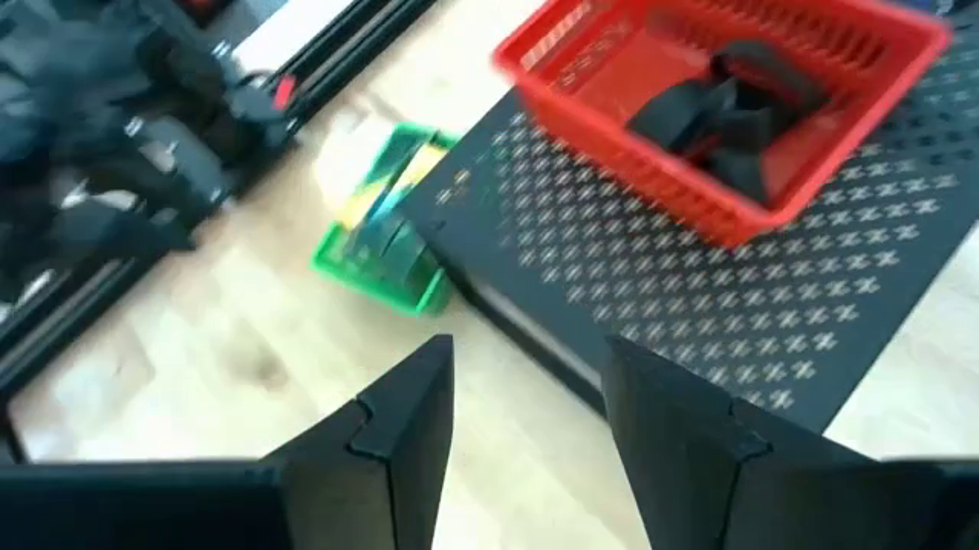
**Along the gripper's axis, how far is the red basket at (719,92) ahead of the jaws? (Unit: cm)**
About 14.7 centimeters, forward only.

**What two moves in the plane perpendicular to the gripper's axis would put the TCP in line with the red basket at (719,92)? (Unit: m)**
Shift 0.096 meters to the right and 0.053 meters up.

